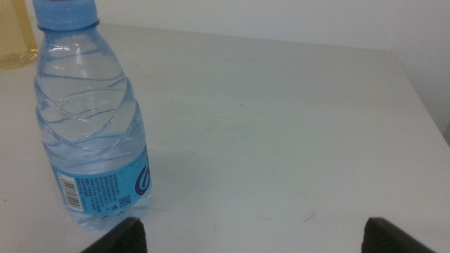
how far should the hand go to the side and up or down to be in front of the blue cap at (64,15)
Report lengths in meters. Answer in JSON. Use signs: + is left and down.

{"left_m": 0.095, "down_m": -0.068}

how far should the hand go to the side and up or down to be in front of the bottle at (89,117)
Report lengths in meters. Answer in JSON. Use signs: + is left and down.

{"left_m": 0.095, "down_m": -0.010}

How far must the jaws travel forward to reach the level of the blue cap at (64,15) in meters? Answer in JSON.

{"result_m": 0.097}

How far ahead of your fingertips is the bottle at (89,117), counting only the way the gripper faces in meters? Answer in JSON.

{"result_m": 0.109}

